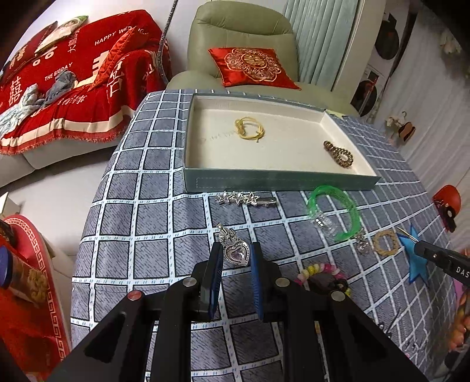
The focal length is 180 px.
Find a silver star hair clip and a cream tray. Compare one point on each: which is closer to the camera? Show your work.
Silver star hair clip: at (235, 197), depth ≈ 19.2 cm
Cream tray: at (289, 158), depth ≈ 24.9 cm
Comparison: 19.2 < 24.9
Closer to the camera: silver star hair clip
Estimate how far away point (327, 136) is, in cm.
32.9
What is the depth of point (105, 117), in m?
0.60
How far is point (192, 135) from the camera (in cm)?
24.8
